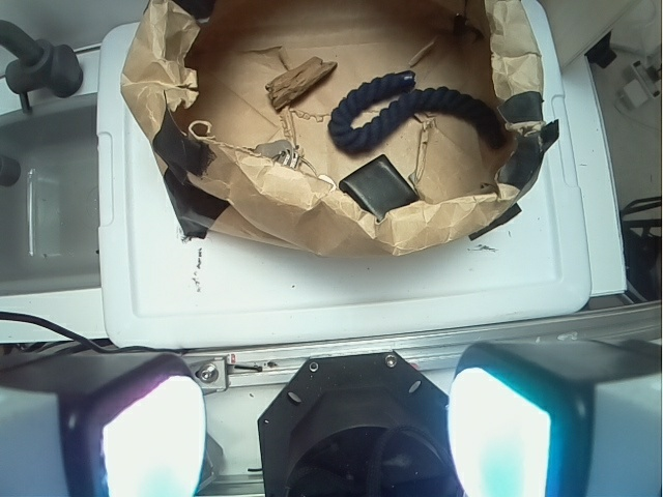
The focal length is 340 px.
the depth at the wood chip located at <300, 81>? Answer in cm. 29.1cm.
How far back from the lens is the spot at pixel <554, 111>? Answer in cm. 29.6cm.
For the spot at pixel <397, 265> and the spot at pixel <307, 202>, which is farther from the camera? The spot at pixel <397, 265>.
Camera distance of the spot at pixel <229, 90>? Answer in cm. 29.8cm.
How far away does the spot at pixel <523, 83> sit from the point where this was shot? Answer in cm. 19.1cm.
